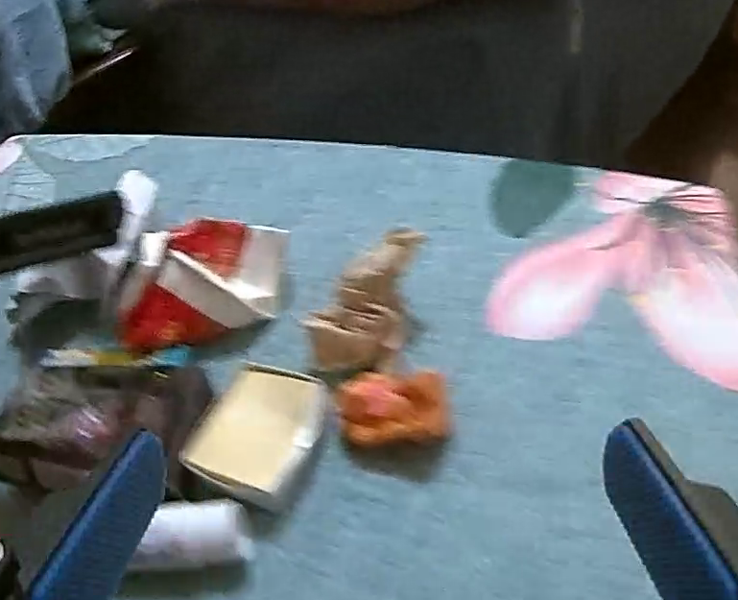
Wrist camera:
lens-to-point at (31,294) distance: 0.26 m
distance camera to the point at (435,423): 0.21 m
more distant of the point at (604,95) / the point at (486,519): the point at (604,95)
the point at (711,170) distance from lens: 1.17 m
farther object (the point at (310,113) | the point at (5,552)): the point at (310,113)
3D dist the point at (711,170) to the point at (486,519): 1.28 m
